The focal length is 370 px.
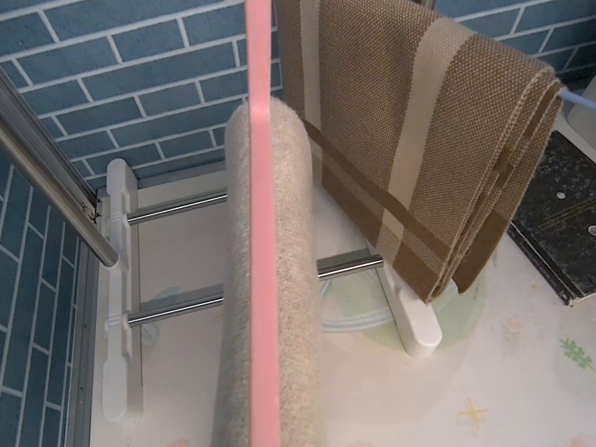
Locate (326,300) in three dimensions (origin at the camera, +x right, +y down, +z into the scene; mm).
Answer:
(35, 99, 489)

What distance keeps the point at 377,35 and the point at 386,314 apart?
0.987 feet

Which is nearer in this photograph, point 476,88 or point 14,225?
point 476,88

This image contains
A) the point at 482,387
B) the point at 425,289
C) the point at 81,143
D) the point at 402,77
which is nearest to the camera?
the point at 402,77

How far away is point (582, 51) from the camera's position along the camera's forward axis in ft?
2.194

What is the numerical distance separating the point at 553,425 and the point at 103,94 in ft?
2.249

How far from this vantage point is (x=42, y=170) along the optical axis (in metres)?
0.347

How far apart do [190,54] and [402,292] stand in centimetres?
40.7

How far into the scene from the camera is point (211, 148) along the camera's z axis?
25.71 inches

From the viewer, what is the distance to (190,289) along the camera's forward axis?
0.504 m

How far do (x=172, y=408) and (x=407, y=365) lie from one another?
0.289m

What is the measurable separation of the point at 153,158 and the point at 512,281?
1.879ft

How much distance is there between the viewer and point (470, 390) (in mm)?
429

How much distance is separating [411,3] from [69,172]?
21.22 inches

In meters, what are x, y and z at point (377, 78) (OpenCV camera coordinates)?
(0.063, -0.108, 0.328)

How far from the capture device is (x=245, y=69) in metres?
0.560

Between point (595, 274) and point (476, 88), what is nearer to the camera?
point (476, 88)

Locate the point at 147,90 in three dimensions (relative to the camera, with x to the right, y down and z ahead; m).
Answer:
(-0.223, -0.180, 0.546)

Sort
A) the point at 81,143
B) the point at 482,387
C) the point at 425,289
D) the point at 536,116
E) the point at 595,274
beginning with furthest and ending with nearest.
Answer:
the point at 81,143 → the point at 595,274 → the point at 482,387 → the point at 425,289 → the point at 536,116

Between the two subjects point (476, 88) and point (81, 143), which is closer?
point (476, 88)

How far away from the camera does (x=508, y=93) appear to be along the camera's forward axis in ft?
0.825

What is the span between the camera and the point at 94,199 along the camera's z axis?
0.627m

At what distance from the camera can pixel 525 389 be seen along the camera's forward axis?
428 millimetres
